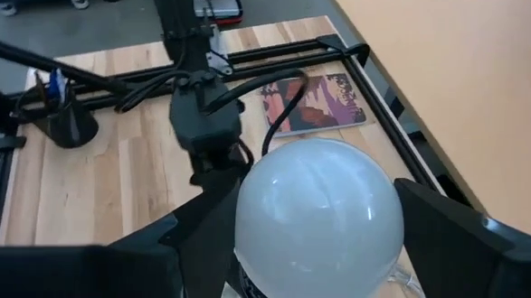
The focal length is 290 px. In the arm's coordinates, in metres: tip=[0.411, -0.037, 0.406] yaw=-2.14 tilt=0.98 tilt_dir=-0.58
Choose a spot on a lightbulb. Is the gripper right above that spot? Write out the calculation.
Lightbulb: at (318, 209)
Going straight down, the gripper lands at: (319, 186)
Error right in the picture ≈ -0.002 m
Error up in the picture ≈ -0.015 m
Picture right, in the arm's axes = (cos(yaw), sin(yaw)) = (cos(-2.14), sin(-2.14)) = (-0.539, -0.842)
Picture up, in the arm's axes = (-sin(yaw), cos(yaw)) = (0.842, -0.539)
Move = error right · picture right + error up · picture up = -0.002 · (-0.539, -0.842) + (-0.015) · (0.842, -0.539) = (-0.012, 0.010) m
Target = tip + move = (0.411, -0.037) + (-0.012, 0.010) = (0.399, -0.027) m
Distance to move = √((-0.012)² + 0.010²) = 0.016 m
Lined up (within 0.02 m)? 0.016 < 0.02, so yes
